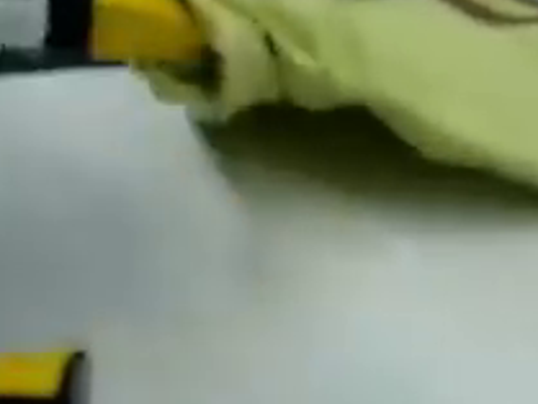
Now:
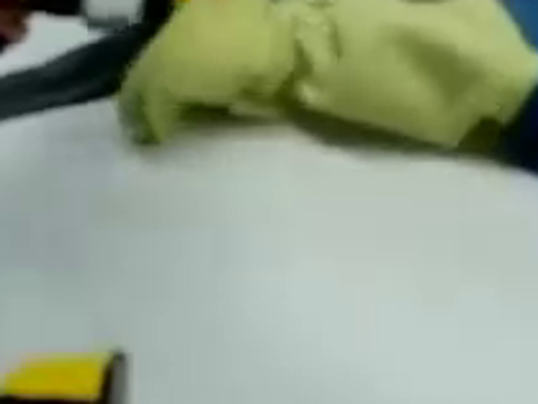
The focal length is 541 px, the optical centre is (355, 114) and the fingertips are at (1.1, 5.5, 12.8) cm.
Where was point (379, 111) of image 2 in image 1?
[442, 133]
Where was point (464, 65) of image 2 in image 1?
[529, 99]
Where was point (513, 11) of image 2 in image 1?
out of view
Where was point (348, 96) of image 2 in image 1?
[413, 112]
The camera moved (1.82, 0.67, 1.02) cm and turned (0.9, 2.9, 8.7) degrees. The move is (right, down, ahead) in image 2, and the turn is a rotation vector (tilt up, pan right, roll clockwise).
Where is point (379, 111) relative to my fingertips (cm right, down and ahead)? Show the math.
Match in image 1: (442, 133)
Lens distortion: small
Corrected for the turn = (442, 133) rotated by (-0.9, -2.9, -8.7) degrees = (417, 130)
Shift in x = 417 - 379 = 38 px
Pixels from centre = 417 - 355 = 62 px
Depth = (focal length × move right - pixels from centre × move ahead) / shift = (541 × 1.82 - 62 × 1.02) / 38 = (984.62 - 63.24) / 38 = 921.38 / 38 = 24.2 cm
Right of the camera = (x - centre x) × depth / focal length = (379 - 355) × 24.2 / 541 = 1.1 cm
Down from the camera = (y - centre y) × depth / focal length = (111 - 114) × 24.2 / 541 = -0.1 cm
Offset = (right, down, depth) - fingertips = (1.1, -0.1, 24.2) - (1.1, 5.5, 12.8) = (0.0, -5.6, 11.4) cm
Between the fingers? no
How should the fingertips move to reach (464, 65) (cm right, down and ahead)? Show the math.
Match in image 1: (529, 99)
Lens distortion: too large to triangulate
Depth ≈ 22.2 cm
Right of the camera = (x - centre x) × depth / focal length = (464 - 355) × 22.2 / 541 = 4.5 cm
Down from the camera = (y - centre y) × depth / focal length = (65 - 114) × 22.2 / 541 = -2.0 cm
Offset = (right, down, depth) - fingertips = (4.5, -2.0, 22.2) - (1.1, 5.5, 12.8) = (3.4, -7.5, 9.4) cm
Between the fingers? no
